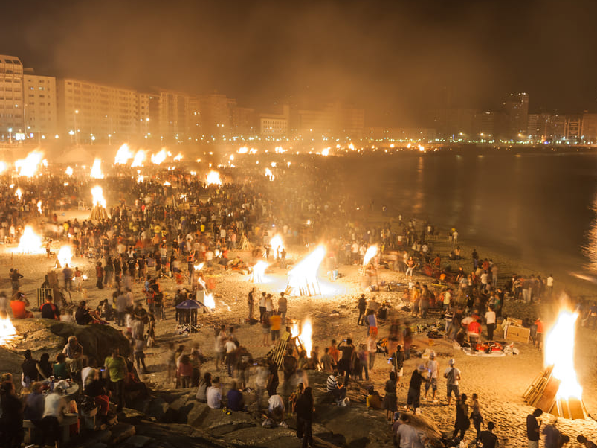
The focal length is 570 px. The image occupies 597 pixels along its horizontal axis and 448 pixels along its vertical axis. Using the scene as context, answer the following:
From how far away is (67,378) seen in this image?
9442 millimetres

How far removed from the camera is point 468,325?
1771 cm

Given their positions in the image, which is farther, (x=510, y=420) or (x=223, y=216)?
(x=223, y=216)

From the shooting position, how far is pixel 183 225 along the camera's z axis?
29.9m

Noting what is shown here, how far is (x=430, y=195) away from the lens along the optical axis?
8092 centimetres

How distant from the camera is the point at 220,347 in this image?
13.8 metres

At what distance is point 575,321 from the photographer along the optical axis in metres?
19.8

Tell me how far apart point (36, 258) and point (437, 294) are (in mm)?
17217

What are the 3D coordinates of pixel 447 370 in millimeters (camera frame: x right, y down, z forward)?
(3626, 3616, 14327)

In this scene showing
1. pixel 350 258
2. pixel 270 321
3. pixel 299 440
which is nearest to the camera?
pixel 299 440

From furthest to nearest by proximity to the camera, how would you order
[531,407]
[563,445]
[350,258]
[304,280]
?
[350,258] > [304,280] > [531,407] > [563,445]

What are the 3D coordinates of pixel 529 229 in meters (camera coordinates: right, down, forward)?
(19.88, 0.52, 51.31)

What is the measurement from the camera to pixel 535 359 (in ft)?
56.2

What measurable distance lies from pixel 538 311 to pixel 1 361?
64.7ft

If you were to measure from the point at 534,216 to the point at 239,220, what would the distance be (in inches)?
1527

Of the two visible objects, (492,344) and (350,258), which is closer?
(492,344)

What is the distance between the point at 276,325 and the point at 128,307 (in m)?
4.42

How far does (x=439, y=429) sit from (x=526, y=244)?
34.0m

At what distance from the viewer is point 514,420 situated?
13128 mm

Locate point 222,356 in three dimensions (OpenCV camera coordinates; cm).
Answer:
(-187, 324, 1385)

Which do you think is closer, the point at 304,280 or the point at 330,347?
the point at 330,347

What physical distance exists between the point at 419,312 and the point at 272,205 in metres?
24.8

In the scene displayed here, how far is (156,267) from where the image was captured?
23572mm
